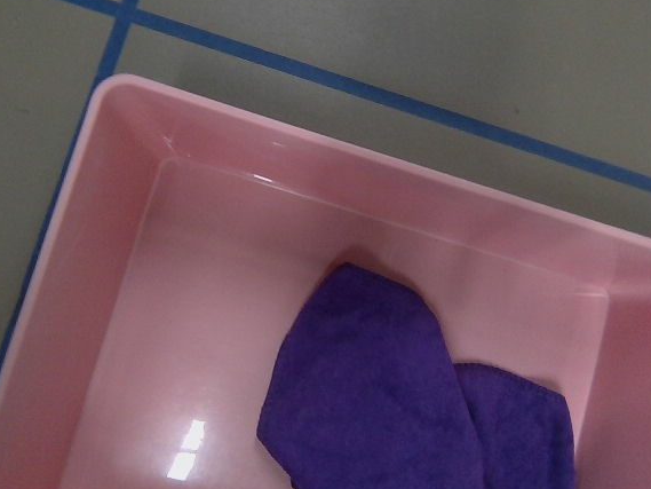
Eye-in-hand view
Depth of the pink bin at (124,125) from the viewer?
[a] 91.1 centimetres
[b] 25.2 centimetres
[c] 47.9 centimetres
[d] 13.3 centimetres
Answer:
[b]
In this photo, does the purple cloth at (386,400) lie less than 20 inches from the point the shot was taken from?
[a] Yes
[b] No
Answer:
[a]
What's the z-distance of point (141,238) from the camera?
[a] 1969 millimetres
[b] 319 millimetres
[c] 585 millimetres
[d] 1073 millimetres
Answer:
[b]
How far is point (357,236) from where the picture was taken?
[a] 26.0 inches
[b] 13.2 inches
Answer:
[b]
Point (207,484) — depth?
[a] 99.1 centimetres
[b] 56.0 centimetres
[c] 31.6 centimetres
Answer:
[c]
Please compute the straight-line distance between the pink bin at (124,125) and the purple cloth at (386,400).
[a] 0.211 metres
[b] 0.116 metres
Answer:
[a]
